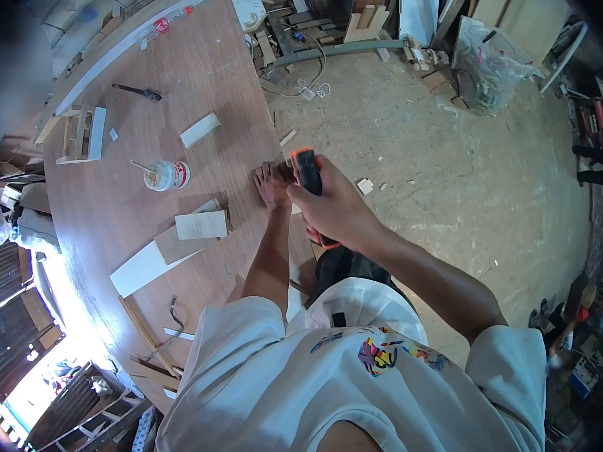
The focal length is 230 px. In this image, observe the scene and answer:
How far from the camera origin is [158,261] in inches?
25.10

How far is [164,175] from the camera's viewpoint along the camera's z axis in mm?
483

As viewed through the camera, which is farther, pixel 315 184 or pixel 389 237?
pixel 315 184

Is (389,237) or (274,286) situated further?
(274,286)

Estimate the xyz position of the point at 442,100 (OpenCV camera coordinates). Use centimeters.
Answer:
(95.6, -85.7, 118.5)

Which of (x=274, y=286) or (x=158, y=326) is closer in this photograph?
(x=274, y=286)

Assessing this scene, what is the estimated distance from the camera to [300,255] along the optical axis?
63.6cm

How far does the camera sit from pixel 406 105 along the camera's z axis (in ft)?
3.944

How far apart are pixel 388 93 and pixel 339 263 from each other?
120.4 centimetres

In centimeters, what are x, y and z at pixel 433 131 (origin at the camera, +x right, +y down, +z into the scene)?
(85.3, -61.9, 123.2)

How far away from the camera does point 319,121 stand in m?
1.254

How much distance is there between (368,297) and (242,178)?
1.427 ft

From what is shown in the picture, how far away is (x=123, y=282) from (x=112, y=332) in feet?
1.299

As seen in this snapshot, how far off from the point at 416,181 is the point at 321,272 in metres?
1.106

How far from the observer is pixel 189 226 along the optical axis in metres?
0.577

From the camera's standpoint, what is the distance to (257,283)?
34.1cm

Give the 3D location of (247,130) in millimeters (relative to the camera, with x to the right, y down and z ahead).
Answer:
(-142, -255, 571)

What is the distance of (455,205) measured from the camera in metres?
1.320

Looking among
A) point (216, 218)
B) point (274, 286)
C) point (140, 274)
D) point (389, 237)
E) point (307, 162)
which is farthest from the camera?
point (140, 274)

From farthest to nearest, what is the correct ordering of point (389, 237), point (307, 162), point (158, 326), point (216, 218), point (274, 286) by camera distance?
point (158, 326) → point (216, 218) → point (274, 286) → point (307, 162) → point (389, 237)

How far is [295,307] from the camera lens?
64.6 cm

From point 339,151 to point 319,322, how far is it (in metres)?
1.056

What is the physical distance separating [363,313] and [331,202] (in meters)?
0.319
